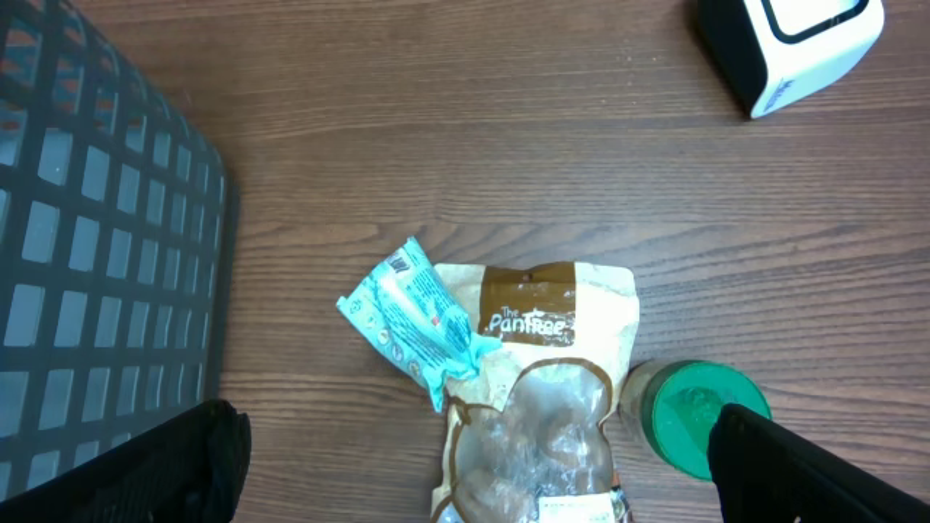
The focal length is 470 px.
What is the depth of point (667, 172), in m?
0.376
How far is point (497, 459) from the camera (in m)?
0.315
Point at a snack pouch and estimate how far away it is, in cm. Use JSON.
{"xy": [528, 459], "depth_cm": 31.2}
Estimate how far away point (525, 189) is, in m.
0.384
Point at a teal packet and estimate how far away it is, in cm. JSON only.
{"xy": [401, 310], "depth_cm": 33.5}
